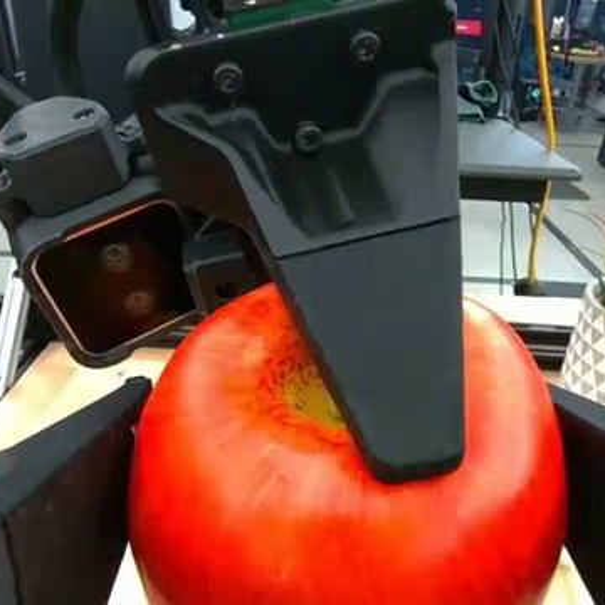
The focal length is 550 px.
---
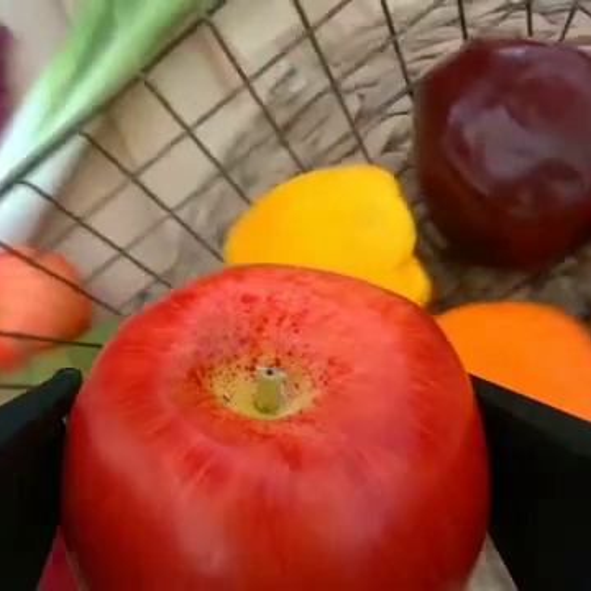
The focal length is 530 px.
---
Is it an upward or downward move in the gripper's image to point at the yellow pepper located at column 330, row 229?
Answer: It has to go up to point at the yellow pepper located at column 330, row 229.
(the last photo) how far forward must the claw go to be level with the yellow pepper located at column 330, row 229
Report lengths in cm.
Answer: 9.7 cm.
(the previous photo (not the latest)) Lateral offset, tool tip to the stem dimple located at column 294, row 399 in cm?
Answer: It comes to 1.0 cm left.
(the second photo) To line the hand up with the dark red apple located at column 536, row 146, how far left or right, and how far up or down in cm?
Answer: Adjust 9.5 cm right and 4.1 cm up.
